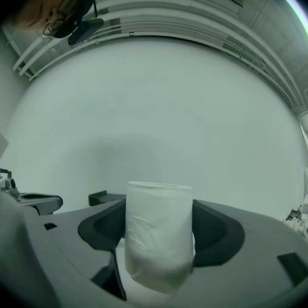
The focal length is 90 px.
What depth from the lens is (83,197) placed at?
24.3 cm

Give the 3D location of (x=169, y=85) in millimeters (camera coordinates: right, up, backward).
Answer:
(74, 324, -368)

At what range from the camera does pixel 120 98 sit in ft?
1.113

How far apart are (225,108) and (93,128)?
0.609m

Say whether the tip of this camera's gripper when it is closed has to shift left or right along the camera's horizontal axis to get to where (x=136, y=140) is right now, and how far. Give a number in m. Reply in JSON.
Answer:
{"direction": "left", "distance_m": 0.054}

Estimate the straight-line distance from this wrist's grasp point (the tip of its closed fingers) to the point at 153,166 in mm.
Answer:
171

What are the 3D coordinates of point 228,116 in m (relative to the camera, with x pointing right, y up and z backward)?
(0.356, 0.181, -0.344)

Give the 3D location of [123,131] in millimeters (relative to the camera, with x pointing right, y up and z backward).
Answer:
(-108, 78, -302)

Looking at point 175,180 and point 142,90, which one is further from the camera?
point 142,90

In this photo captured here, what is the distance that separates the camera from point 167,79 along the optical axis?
14.97 inches

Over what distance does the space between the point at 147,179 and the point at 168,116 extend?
236 millimetres

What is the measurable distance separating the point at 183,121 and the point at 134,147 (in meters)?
0.201

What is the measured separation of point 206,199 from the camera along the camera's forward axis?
10.07 inches

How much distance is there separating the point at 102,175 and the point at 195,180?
296 mm

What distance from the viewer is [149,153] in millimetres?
287

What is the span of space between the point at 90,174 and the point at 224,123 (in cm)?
56.3

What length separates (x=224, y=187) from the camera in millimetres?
266

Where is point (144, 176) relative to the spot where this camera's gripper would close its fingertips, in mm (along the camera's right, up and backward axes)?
(-23, -18, -161)

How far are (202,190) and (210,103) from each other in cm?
38.2

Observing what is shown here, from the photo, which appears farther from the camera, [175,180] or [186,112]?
[186,112]

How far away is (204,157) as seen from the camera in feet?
0.951

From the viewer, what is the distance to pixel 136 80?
0.370 meters

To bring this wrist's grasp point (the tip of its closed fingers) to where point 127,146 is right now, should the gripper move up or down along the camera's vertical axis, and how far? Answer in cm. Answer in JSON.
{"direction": "up", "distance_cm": 7.5}

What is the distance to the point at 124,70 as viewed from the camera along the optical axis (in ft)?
1.276
